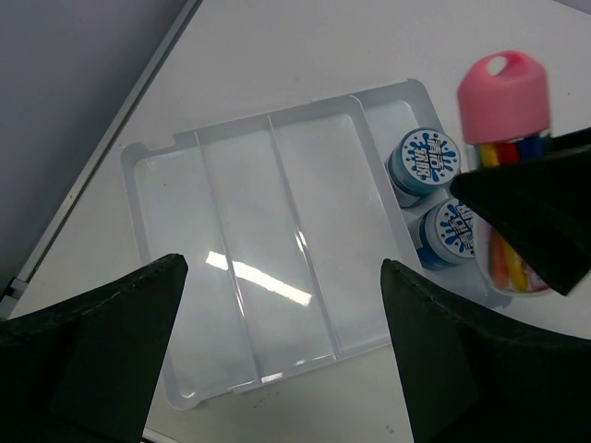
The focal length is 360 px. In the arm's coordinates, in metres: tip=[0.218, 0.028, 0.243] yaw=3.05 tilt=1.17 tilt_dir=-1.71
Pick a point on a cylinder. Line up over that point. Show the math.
Cylinder: pixel (503, 102)
Where the gripper would land: (267, 305)
Error right in the image ≈ 0.108 m
Error up in the image ≈ 0.082 m
Image right, in the arm's axes = (cos(yaw), sin(yaw)) = (cos(3.05), sin(3.05)) = (-0.996, 0.091)
Image up, in the arm's axes = (-sin(yaw), cos(yaw)) = (-0.091, -0.996)
Move = error right × image right + error up × image up = 0.108 × (-0.996, 0.091) + 0.082 × (-0.091, -0.996) = (-0.115, -0.072) m
Goal = tip + move = (0.218, 0.028) + (-0.115, -0.072) = (0.103, -0.044) m
Length of the move = √((-0.115)² + (-0.072)²) = 0.136 m
Lined up already (within 0.02 m)? 0.136 ≥ 0.02, so no
